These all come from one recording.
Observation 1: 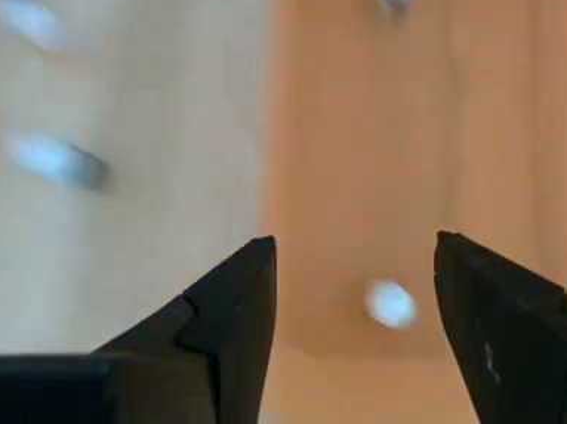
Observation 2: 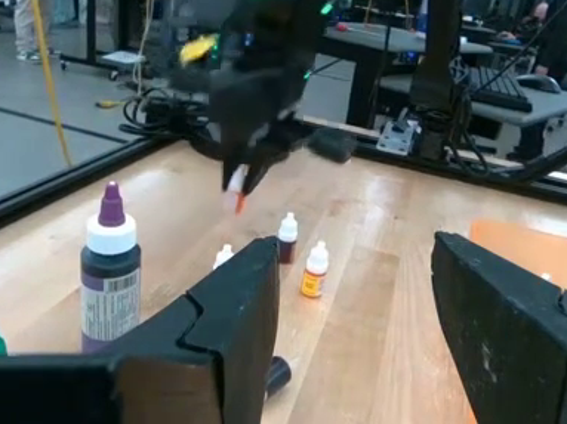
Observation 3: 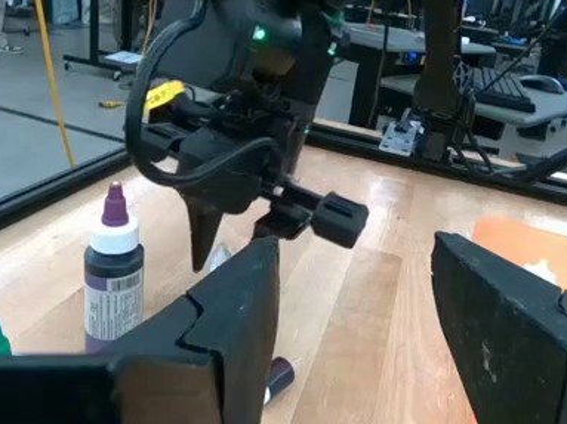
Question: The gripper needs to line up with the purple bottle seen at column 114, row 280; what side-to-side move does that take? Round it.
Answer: Left: 12 cm

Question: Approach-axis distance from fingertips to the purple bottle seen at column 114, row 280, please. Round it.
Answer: Around 14 cm

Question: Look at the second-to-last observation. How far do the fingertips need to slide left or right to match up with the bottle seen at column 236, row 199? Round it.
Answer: Left: 8 cm

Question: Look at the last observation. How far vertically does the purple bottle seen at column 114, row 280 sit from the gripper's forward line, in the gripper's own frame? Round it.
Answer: Down: 10 cm

